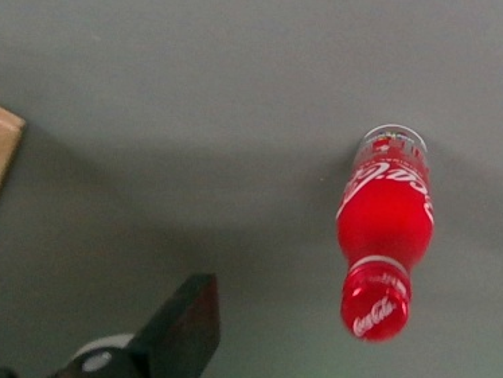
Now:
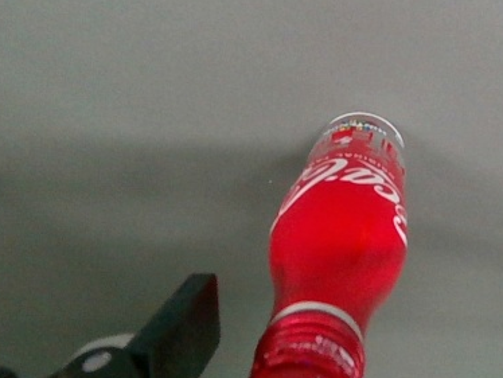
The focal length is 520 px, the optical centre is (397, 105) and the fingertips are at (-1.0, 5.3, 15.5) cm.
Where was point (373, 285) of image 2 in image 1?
[415, 246]
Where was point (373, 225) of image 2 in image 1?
[410, 209]
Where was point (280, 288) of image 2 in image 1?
[351, 250]
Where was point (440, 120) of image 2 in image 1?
[455, 129]
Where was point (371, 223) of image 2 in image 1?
[409, 208]
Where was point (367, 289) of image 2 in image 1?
[412, 249]
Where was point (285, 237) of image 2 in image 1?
[351, 217]
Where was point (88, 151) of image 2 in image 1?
[179, 156]
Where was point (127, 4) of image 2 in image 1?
[210, 41]
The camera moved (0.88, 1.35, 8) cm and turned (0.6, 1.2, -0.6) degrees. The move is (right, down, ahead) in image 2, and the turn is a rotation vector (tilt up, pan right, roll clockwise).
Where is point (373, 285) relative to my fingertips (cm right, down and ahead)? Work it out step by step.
Same point in image 1: (415, 246)
Lens distortion: small
Without the rotation = (415, 246) rotated by (-0.6, -1.2, 0.6) degrees = (403, 252)
Shift in y = 252 - 285 = -33 px
Pixels from centre = 252 - 105 = 147 px
Depth = (focal length × move down - pixels from centre × move ahead) / shift = (520 × 1.35 - 147 × 8) / (-33) = (702 - 1176) / (-33) = -474 / (-33) = 14.4 cm
Right of the camera = (x - centre x) × depth / focal length = (373 - 397) × 14.4 / 520 = -0.7 cm
Down from the camera = (y - centre y) × depth / focal length = (285 - 105) × 14.4 / 520 = 5.0 cm
Offset = (right, down, depth) - fingertips = (-0.7, 5.0, 14.4) - (-1.0, 5.3, 15.5) = (0.3, -0.3, -1.1) cm
Would closing now pinch that exact spot? yes
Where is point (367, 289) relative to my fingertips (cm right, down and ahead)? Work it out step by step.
Same point in image 1: (412, 249)
Lens distortion: small
Without the rotation = (412, 249) rotated by (-0.6, -1.2, 0.6) degrees = (400, 255)
Shift in y = 255 - 289 = -34 px
Pixels from centre = 255 - 105 = 150 px
Depth = (focal length × move down - pixels from centre × move ahead) / shift = (520 × 1.35 - 150 × 8) / (-34) = (702 - 1200) / (-34) = -498 / (-34) = 14.6 cm
Right of the camera = (x - centre x) × depth / focal length = (367 - 397) × 14.6 / 520 = -0.8 cm
Down from the camera = (y - centre y) × depth / focal length = (289 - 105) × 14.6 / 520 = 5.2 cm
Offset = (right, down, depth) - fingertips = (-0.8, 5.2, 14.6) - (-1.0, 5.3, 15.5) = (0.2, -0.1, -0.9) cm
Would closing now pinch that exact spot? yes
